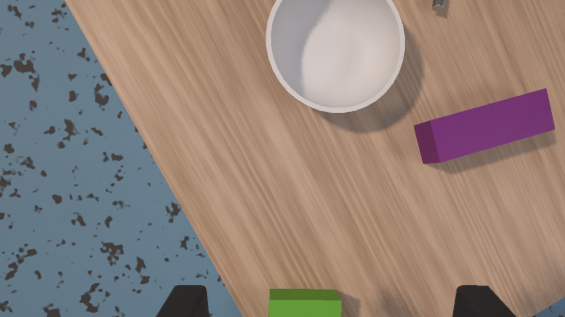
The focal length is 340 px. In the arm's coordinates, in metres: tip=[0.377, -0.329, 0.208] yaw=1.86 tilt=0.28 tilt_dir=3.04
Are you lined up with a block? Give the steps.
Block: pixel (304, 314)
Spot straight below the gripper: (295, 235)
Offset right in the image ≈ 0.004 m
Offset up in the image ≈ -0.049 m
Image right, in the arm's axes = (cos(yaw), sin(yaw)) = (cos(1.86), sin(1.86)) = (-0.285, 0.958)
Image up, in the arm's axes = (-sin(yaw), cos(yaw)) = (-0.958, -0.285)
Move = offset right × image right + offset up × image up = 0.004 × (-0.285, 0.958) + (-0.049) × (-0.958, -0.285) = (0.046, 0.018) m
Target = tip + move = (0.377, -0.329) + (0.046, 0.018) = (0.423, -0.311) m
Length of the move = √(0.046² + 0.018²) = 0.049 m
Lined up (within 0.02 m)? 0.049 ≥ 0.02, so no
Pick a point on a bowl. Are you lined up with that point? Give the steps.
Bowl: pixel (335, 40)
Spot straight below the gripper: (295, 235)
Offset right in the image ≈ 0.028 m
Offset up in the image ≈ 0.137 m
Image right, in the arm's axes = (cos(yaw), sin(yaw)) = (cos(1.86), sin(1.86)) = (-0.285, 0.958)
Image up, in the arm's axes = (-sin(yaw), cos(yaw)) = (-0.958, -0.285)
Move = offset right × image right + offset up × image up = 0.028 × (-0.285, 0.958) + 0.137 × (-0.958, -0.285) = (-0.139, -0.012) m
Target = tip + move = (0.377, -0.329) + (-0.139, -0.012) = (0.238, -0.341) m
Length of the move = √((-0.139)² + (-0.012)²) = 0.140 m
Lined up (within 0.02 m)? 0.140 ≥ 0.02, so no
